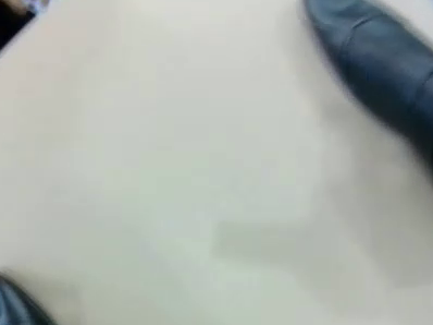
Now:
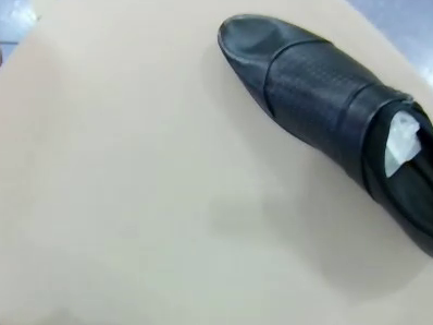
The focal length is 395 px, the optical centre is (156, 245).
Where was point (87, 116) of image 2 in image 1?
[147, 56]
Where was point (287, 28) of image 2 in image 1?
[370, 0]
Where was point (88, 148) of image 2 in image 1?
[143, 89]
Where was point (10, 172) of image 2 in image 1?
[51, 106]
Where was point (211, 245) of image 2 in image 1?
[263, 206]
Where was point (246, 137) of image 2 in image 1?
[313, 101]
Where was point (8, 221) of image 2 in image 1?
[41, 157]
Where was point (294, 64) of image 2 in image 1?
[374, 35]
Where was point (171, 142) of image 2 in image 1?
[234, 94]
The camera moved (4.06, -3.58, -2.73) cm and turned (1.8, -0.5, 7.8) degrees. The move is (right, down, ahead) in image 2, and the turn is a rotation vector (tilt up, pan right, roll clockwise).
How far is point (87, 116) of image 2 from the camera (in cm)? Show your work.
Match in image 1: (147, 56)
Lens distortion: too large to triangulate
Depth by eye ≈ 38.2 cm
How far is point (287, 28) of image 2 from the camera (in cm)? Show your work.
Match in image 1: (370, 0)
Lens distortion: too large to triangulate
Depth by eye ≈ 28.3 cm
